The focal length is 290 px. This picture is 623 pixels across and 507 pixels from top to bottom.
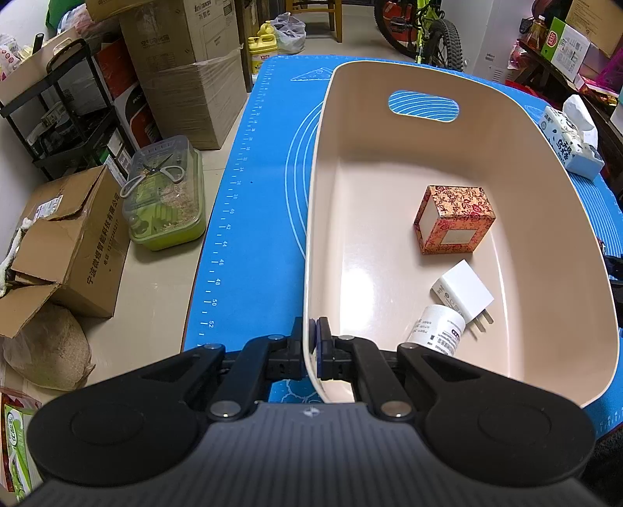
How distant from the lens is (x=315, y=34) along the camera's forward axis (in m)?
1.619

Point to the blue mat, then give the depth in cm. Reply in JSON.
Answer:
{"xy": [257, 195], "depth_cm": 29.1}

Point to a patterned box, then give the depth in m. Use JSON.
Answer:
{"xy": [454, 218], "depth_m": 0.209}

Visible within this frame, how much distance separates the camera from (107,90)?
620mm

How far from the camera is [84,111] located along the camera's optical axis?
65.4 cm

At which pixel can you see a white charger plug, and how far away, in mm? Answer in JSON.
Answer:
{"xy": [463, 291], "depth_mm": 207}

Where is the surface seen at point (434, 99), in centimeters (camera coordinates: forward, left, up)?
(39.5, -19.9, 25.1)

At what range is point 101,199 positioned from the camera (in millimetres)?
621

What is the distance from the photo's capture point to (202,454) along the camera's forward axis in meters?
0.043

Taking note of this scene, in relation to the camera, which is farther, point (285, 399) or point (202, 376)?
point (285, 399)

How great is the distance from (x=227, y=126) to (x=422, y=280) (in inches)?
38.77

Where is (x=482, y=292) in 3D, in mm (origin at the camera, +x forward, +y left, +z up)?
(206, -137, -31)

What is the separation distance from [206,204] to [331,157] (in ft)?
2.232

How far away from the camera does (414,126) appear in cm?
27.7

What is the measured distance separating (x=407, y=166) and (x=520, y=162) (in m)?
0.130

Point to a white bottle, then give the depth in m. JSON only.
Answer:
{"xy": [436, 330], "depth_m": 0.180}

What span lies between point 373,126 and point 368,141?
2.0 centimetres

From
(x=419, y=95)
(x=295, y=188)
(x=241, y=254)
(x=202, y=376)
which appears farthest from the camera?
(x=419, y=95)

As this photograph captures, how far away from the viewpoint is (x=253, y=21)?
1.102 m

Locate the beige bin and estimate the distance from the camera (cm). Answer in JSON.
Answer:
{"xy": [545, 218], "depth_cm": 18.9}

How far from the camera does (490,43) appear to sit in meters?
0.944

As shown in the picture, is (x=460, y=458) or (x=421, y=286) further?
(x=421, y=286)
